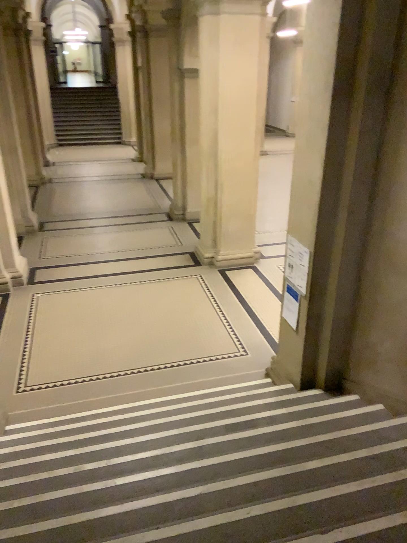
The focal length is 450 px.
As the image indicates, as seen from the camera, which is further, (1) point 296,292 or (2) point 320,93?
(1) point 296,292

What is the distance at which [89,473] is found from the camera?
2.96 m

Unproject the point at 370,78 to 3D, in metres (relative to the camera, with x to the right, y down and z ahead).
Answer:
(1.19, -1.32, 3.16)

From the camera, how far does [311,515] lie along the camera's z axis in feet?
7.07

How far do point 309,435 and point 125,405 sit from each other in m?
2.05

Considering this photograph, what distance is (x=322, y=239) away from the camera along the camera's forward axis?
3.78m

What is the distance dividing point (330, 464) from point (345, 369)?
154 centimetres

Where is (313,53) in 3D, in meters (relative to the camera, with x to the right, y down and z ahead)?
(0.85, -1.62, 3.42)

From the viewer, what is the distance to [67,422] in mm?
4117

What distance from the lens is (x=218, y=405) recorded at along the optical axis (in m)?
4.14

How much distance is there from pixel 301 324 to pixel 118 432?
6.16ft

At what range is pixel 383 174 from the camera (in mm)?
3312

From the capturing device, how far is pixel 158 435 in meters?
3.52

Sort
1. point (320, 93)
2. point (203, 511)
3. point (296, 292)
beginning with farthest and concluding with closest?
point (296, 292)
point (320, 93)
point (203, 511)

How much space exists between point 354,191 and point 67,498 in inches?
115

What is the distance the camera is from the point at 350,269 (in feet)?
12.3

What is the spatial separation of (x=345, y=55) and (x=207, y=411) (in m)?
3.07

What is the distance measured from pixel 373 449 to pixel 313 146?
229 cm

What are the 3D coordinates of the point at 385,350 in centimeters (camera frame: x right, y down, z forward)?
(141, 65, 344)

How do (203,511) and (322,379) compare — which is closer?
(203,511)

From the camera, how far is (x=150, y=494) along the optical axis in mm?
2539

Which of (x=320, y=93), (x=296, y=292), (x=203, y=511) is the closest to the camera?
(x=203, y=511)
